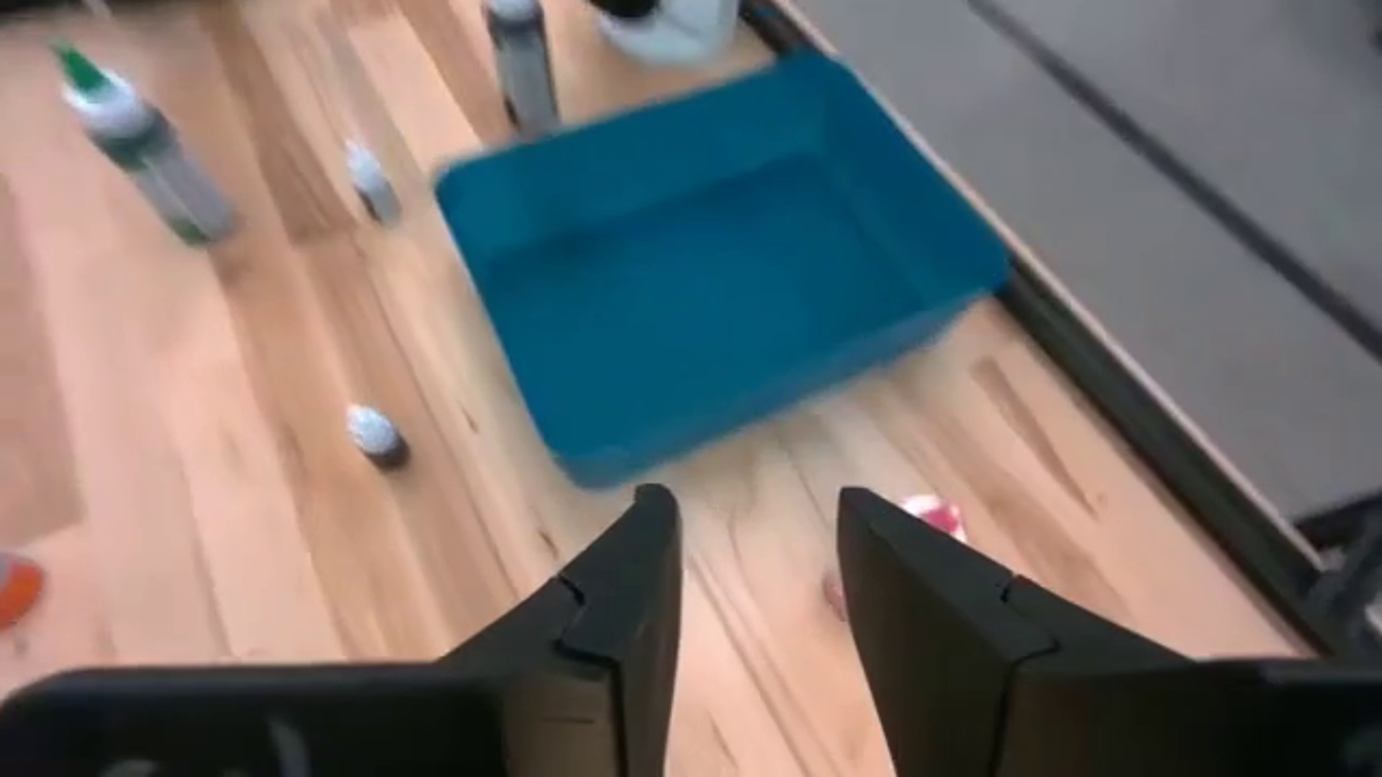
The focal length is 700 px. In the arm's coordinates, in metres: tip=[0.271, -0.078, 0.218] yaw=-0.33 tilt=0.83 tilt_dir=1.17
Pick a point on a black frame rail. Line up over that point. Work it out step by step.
Black frame rail: at (1298, 590)
Spot straight below the gripper: (679, 667)
Offset right in the picture ≈ 0.306 m
Offset up in the picture ≈ 0.035 m
Picture right, in the arm's axes = (cos(yaw), sin(yaw)) = (cos(-0.33), sin(-0.33)) = (0.946, -0.324)
Picture up, in the arm's axes = (-sin(yaw), cos(yaw)) = (0.324, 0.946)
Move = offset right × picture right + offset up × picture up = 0.306 × (0.946, -0.324) + 0.035 × (0.324, 0.946) = (0.301, -0.066) m
Target = tip + move = (0.271, -0.078) + (0.301, -0.066) = (0.572, -0.144) m
Length of the move = √(0.301² + (-0.066)²) = 0.308 m
Lined up already (within 0.02 m)? 0.308 ≥ 0.02, so no
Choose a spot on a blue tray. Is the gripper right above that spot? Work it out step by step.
Blue tray: at (722, 247)
Spot straight below the gripper: (679, 667)
Offset right in the picture ≈ 0.025 m
Offset up in the picture ≈ 0.246 m
Picture right, in the arm's axes = (cos(yaw), sin(yaw)) = (cos(-0.33), sin(-0.33)) = (0.946, -0.324)
Picture up, in the arm's axes = (-sin(yaw), cos(yaw)) = (0.324, 0.946)
Move = offset right × picture right + offset up × picture up = 0.025 × (0.946, -0.324) + 0.246 × (0.324, 0.946) = (0.103, 0.225) m
Target = tip + move = (0.271, -0.078) + (0.103, 0.225) = (0.374, 0.147) m
Length of the move = √(0.103² + 0.225²) = 0.247 m
Lined up (within 0.02 m)? 0.247 ≥ 0.02, so no
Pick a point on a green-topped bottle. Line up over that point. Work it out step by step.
Green-topped bottle: at (132, 132)
Spot straight below the gripper: (679, 667)
Offset right in the picture ≈ -0.281 m
Offset up in the picture ≈ 0.241 m
Picture right, in the arm's axes = (cos(yaw), sin(yaw)) = (cos(-0.33), sin(-0.33)) = (0.946, -0.324)
Picture up, in the arm's axes = (-sin(yaw), cos(yaw)) = (0.324, 0.946)
Move = offset right × picture right + offset up × picture up = -0.281 × (0.946, -0.324) + 0.241 × (0.324, 0.946) = (-0.188, 0.319) m
Target = tip + move = (0.271, -0.078) + (-0.188, 0.319) = (0.083, 0.241) m
Length of the move = √((-0.188)² + 0.319²) = 0.370 m
Lined up already (within 0.02 m)? 0.370 ≥ 0.02, so no
